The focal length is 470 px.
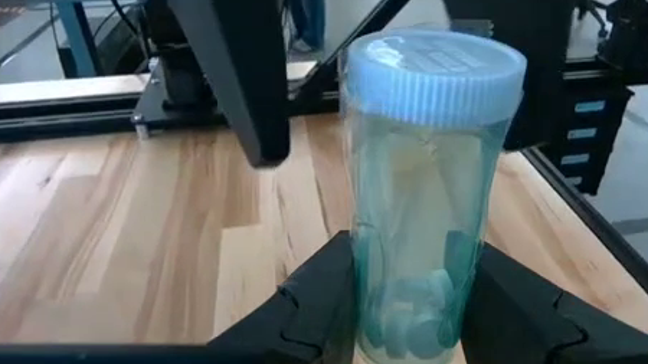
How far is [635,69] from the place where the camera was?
1.973 feet

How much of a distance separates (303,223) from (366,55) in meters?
0.350

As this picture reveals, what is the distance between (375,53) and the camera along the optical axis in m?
0.071

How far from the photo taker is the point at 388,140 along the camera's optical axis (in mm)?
72

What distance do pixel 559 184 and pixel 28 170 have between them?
0.544 meters

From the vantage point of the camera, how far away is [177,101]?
1.863ft

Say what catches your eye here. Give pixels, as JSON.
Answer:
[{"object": "clear bottle", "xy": [421, 199]}]

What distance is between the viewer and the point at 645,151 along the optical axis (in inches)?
76.32

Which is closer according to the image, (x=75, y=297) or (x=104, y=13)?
(x=75, y=297)

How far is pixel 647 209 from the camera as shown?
1.615m

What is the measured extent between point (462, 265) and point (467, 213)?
1.1cm

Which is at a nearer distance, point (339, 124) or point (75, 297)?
point (75, 297)

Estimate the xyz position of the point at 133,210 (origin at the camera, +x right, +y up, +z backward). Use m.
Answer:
(-0.173, -0.026, -0.445)

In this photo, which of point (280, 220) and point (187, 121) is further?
point (187, 121)

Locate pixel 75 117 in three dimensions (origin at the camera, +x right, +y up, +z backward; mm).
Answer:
(-291, 77, -578)

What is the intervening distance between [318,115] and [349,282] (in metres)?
0.514

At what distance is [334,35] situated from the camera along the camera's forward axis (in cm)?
306.4

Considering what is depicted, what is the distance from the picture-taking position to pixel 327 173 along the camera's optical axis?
1.572 ft
